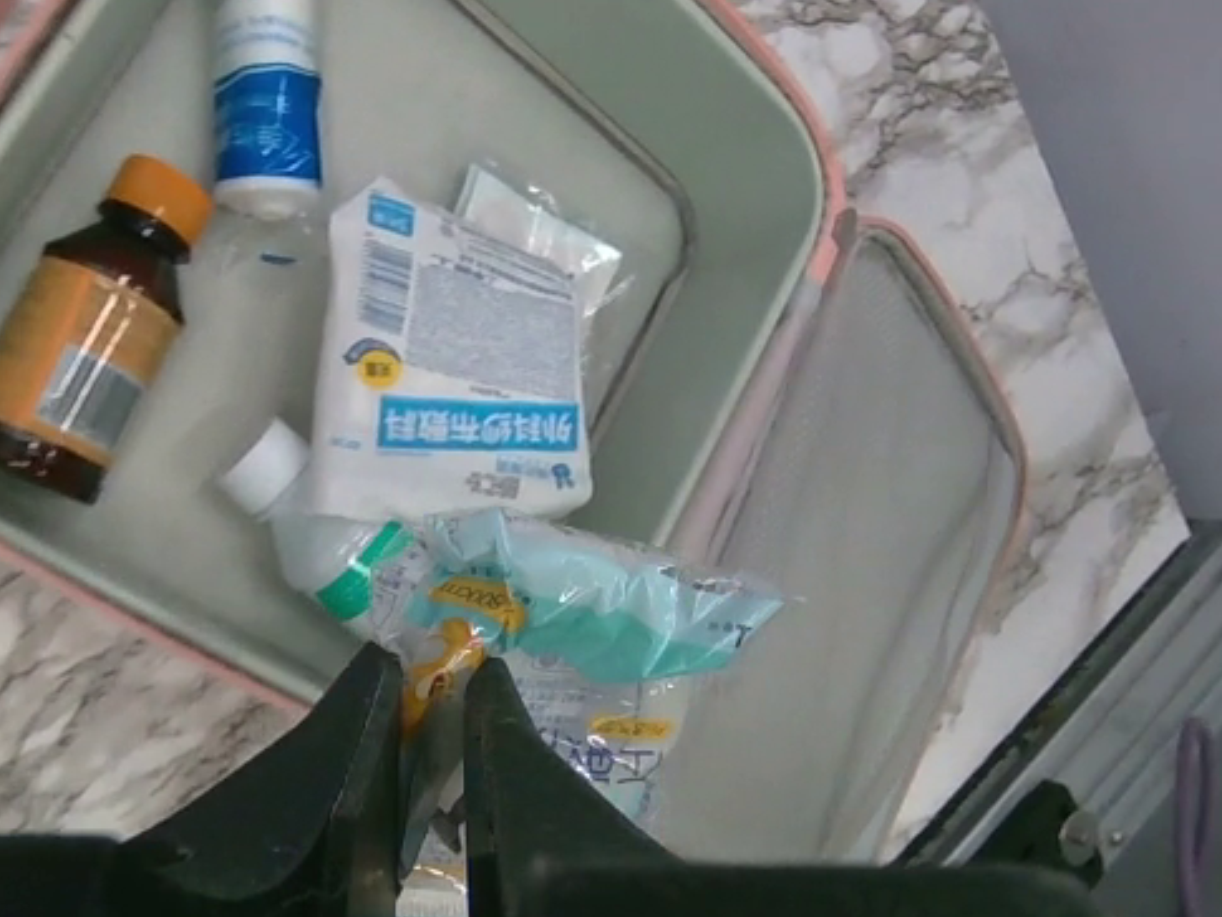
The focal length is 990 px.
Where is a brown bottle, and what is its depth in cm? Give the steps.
Location: (76, 346)
Endpoints: (13, 477), (169, 166)
Apparent span = √((169 - 13)² + (477 - 166)²) = 348 px
True span ≈ 10.0 cm
Distance from the camera = focal length · true span / apparent span = 990 · 10.0 / 348 = 28.4 cm
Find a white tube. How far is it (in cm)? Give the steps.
Location: (263, 69)
Endpoints: (215, 80), (321, 80)
Apparent span = 321 - 215 = 106 px
True span ≈ 3.2 cm
Distance from the camera = focal length · true span / apparent span = 990 · 3.2 / 106 = 29.9 cm
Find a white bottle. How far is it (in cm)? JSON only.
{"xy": [311, 532], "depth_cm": 30.4}
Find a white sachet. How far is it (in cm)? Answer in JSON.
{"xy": [452, 361], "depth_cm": 31.8}
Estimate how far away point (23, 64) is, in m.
0.231
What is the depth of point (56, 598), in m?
0.318
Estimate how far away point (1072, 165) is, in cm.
49.2
